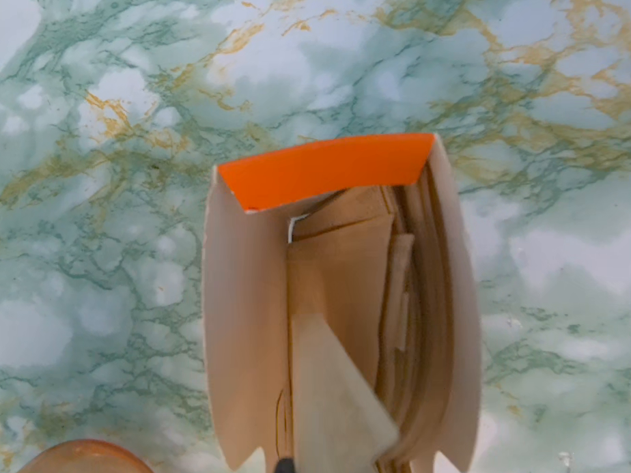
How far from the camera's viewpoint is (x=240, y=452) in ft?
0.405

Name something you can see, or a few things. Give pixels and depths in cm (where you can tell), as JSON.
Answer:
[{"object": "open filter box", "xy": [241, 319], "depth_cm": 12.0}, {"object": "pale coffee filter", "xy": [333, 390]}]

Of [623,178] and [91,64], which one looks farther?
[91,64]

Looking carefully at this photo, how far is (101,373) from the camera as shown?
0.237 metres

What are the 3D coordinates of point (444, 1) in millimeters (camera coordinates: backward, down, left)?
(-221, -107, -62)

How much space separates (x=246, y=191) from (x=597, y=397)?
0.557 ft

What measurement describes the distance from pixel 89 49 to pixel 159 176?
0.089 metres

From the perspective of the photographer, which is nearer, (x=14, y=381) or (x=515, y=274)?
(x=515, y=274)

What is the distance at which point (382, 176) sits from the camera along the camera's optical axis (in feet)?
0.373

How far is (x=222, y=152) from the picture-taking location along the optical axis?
236 mm

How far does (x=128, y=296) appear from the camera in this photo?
0.783 feet

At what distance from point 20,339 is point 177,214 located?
114 mm

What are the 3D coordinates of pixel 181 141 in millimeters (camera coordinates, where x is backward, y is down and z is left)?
(-241, -48, 72)

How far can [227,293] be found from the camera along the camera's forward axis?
0.116 metres

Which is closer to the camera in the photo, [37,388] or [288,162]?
[288,162]

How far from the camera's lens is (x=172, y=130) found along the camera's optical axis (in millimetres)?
243

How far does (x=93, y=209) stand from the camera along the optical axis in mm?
248

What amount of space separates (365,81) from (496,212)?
0.085 m
